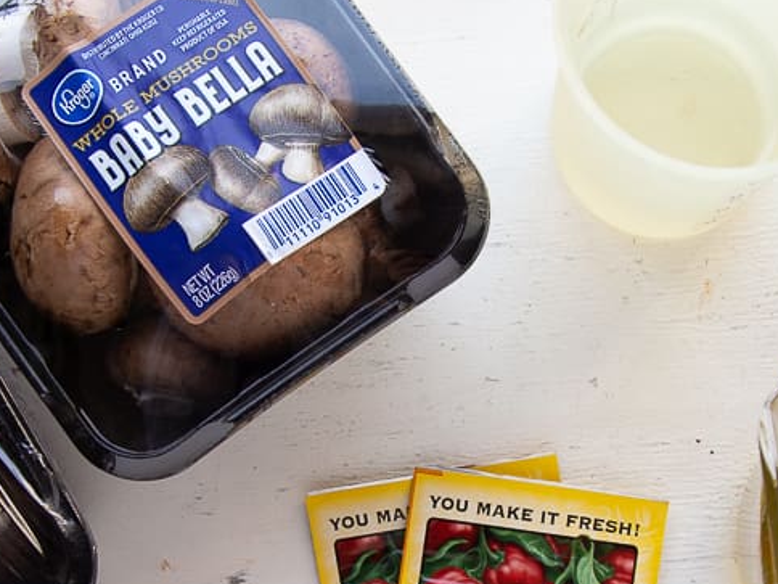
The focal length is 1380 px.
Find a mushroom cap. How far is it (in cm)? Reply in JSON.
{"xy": [286, 296], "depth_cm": 33.9}
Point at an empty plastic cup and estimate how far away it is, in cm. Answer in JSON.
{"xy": [716, 36], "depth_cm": 40.5}
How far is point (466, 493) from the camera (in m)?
0.416
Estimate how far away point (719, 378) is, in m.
0.421
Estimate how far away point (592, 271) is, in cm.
42.2
